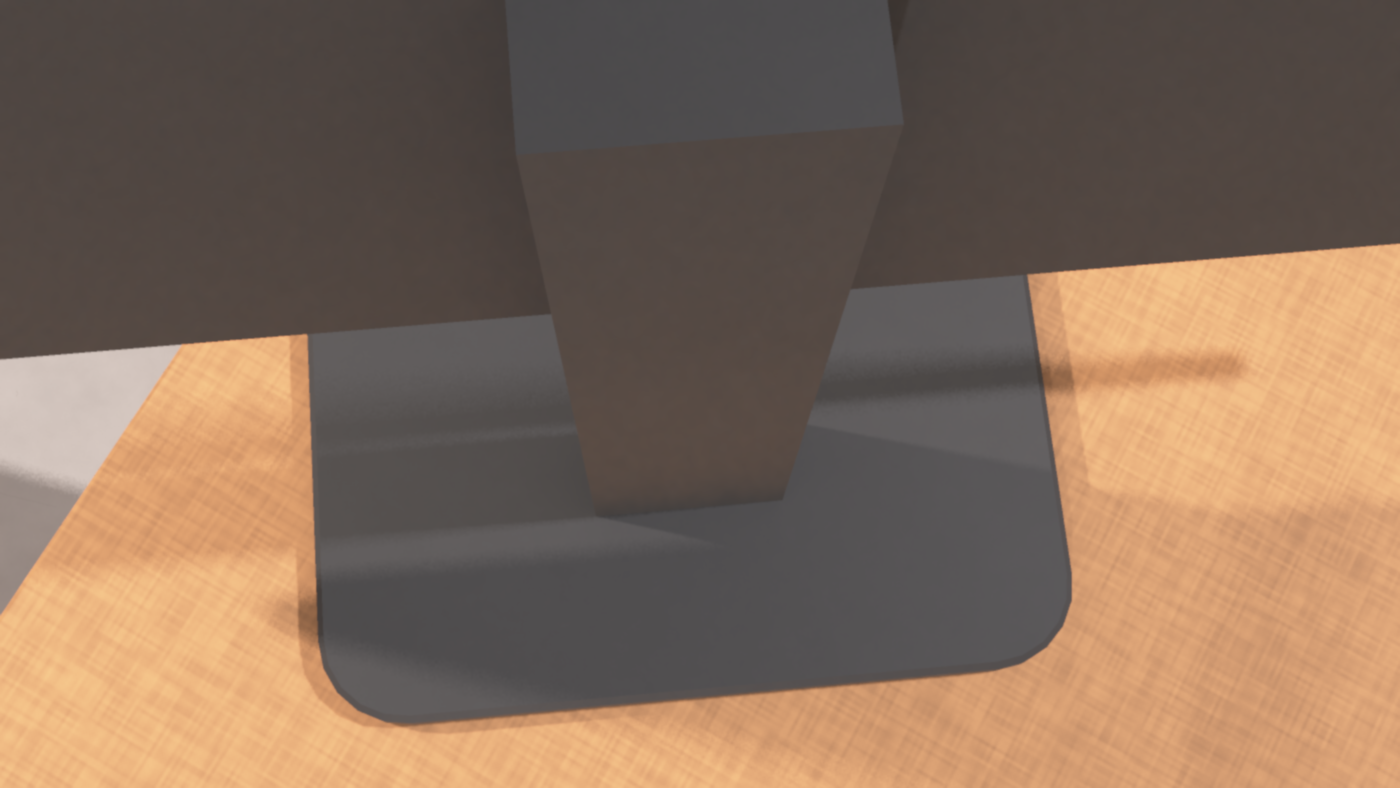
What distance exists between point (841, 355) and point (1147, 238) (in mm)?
145

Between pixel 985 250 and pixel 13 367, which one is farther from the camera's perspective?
pixel 13 367

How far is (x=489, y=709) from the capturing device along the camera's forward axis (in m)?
0.487

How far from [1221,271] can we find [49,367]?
1.103 m

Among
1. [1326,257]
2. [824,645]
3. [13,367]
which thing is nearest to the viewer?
[824,645]

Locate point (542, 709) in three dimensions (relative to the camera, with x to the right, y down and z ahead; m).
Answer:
(-0.045, 0.090, 0.488)

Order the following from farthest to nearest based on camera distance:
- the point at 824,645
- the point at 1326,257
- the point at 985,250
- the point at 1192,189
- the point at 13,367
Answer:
1. the point at 13,367
2. the point at 1326,257
3. the point at 824,645
4. the point at 985,250
5. the point at 1192,189

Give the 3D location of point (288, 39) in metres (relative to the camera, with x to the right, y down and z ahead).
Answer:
(-0.062, -0.053, 0.257)

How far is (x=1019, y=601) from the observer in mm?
497

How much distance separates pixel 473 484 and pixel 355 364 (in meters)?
0.052

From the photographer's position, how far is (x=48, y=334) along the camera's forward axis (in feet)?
1.242

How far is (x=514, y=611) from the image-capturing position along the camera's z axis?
1.620ft

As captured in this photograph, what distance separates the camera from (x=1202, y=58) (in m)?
0.294

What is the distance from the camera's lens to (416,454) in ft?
1.657

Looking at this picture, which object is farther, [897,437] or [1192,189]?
[897,437]

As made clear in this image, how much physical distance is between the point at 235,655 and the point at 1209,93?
324 mm

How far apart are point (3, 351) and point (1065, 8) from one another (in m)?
0.250

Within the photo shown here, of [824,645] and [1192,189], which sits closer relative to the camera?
[1192,189]

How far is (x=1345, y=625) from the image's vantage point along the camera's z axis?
0.507 metres

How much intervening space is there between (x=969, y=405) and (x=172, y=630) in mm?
244

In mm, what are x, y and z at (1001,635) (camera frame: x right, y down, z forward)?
(87, 70, 494)

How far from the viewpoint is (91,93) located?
26.8 cm

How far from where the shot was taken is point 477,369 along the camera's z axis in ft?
1.680
